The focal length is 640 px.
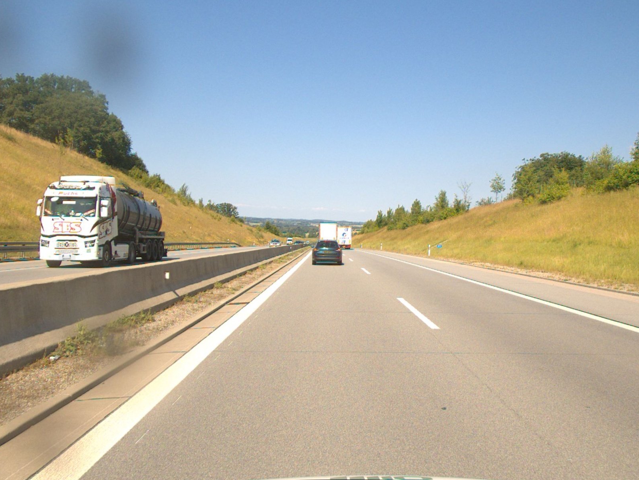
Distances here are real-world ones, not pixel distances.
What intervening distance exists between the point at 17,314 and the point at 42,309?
61 cm

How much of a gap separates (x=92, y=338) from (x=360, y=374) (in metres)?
3.79

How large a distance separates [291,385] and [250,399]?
65cm

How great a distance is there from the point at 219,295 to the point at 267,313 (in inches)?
151

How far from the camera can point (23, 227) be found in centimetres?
4487

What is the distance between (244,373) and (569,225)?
3565cm

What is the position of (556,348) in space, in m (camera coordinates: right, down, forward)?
(3.42, 1.49, 9.16)

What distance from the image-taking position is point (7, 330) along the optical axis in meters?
7.12

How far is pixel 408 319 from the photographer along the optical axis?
1242cm

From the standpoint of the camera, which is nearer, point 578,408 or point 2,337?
point 578,408

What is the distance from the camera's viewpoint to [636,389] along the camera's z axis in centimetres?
661

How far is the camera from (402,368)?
25.3ft

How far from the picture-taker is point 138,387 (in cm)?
682

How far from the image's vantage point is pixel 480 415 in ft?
18.7

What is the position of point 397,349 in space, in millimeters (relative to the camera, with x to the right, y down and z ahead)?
(1088, 1459, 8996)

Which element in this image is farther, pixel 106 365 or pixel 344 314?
pixel 344 314

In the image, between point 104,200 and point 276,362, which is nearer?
point 276,362

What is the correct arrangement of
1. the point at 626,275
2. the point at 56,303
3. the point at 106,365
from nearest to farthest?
1. the point at 106,365
2. the point at 56,303
3. the point at 626,275

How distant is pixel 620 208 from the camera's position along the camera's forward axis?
3799 cm

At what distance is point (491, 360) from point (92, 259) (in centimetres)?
2421

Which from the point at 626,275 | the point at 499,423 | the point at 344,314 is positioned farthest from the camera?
the point at 626,275

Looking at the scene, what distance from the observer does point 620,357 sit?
846 centimetres

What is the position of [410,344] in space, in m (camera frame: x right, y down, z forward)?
(1.35, 1.47, 9.49)
